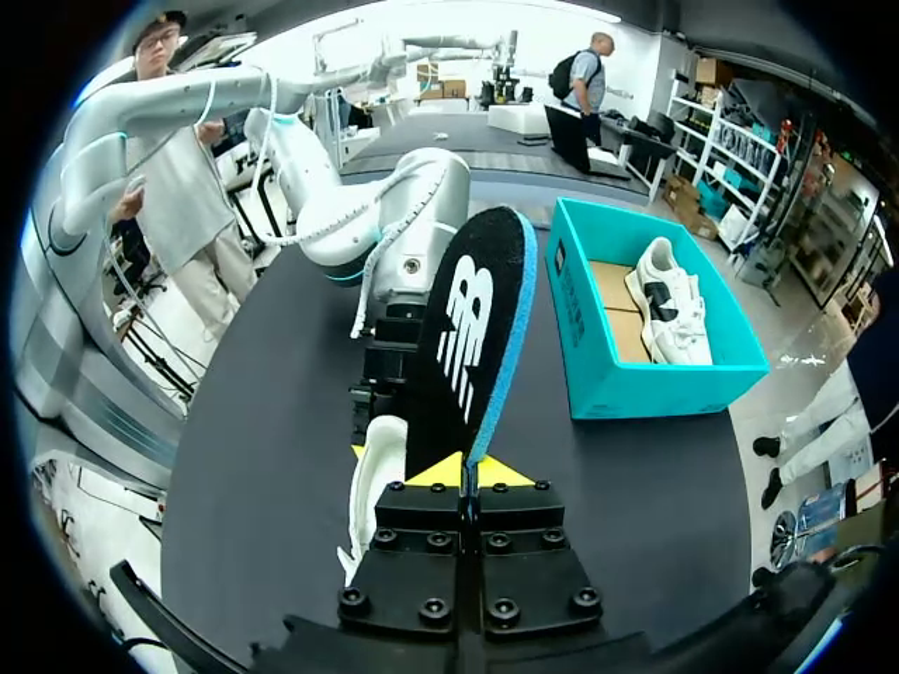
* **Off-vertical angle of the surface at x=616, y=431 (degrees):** 90
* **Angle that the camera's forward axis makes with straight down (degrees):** 38
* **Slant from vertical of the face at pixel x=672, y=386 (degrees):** 2
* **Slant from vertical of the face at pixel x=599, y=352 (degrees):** 1
